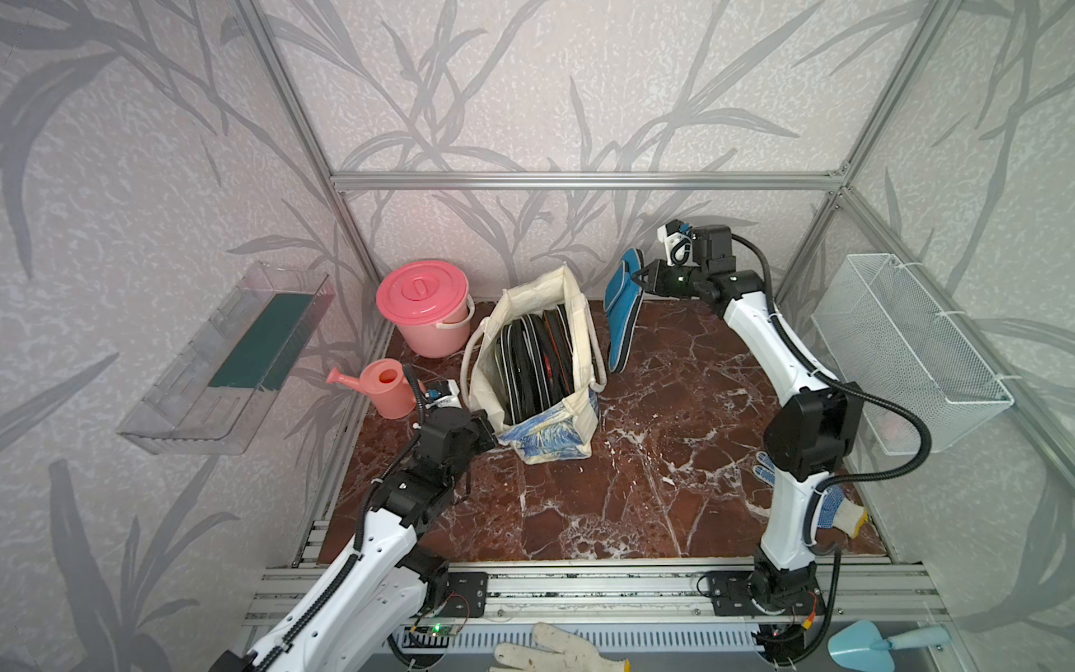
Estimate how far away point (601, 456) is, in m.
0.926
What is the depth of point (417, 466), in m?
0.593
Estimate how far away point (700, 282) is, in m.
0.688
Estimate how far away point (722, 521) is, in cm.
83.9
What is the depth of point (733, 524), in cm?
83.9
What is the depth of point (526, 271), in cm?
119.8
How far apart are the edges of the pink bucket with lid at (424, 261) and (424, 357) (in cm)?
24.6
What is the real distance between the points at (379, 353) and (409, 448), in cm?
62.7
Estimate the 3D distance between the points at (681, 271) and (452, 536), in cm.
68.1
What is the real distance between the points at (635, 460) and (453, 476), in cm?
44.9
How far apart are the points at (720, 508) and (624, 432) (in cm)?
25.2
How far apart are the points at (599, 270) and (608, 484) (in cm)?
59.7
